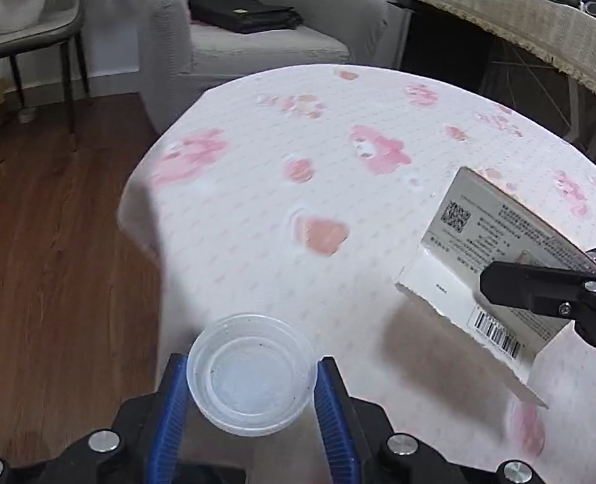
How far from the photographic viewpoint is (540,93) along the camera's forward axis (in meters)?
1.33

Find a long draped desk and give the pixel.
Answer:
(582, 27)

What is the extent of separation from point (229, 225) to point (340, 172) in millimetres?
93

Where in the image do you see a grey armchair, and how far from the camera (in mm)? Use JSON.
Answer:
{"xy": [265, 50], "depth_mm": 993}

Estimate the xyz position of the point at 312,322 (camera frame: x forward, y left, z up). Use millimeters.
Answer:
(174, -7, -35)

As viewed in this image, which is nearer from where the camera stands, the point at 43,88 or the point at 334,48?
the point at 334,48

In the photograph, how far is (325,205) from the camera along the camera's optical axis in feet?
0.78

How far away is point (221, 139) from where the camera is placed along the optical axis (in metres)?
0.28

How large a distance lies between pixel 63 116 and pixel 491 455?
1.67 metres

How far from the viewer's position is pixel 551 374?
16.7 centimetres

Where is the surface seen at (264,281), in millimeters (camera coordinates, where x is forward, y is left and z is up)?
(187, 16, -19)

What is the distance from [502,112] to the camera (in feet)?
1.45

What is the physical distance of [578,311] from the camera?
119 millimetres

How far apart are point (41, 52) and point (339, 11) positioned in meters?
1.18

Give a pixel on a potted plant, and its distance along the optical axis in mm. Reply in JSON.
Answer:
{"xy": [25, 1], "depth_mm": 872}

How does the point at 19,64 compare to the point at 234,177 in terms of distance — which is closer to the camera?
the point at 234,177

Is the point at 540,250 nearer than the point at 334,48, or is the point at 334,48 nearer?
the point at 540,250

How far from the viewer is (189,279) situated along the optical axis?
0.595ft

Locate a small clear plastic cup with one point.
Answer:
(251, 381)

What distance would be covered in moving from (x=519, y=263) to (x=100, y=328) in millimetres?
763

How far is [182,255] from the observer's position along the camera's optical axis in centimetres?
19.2
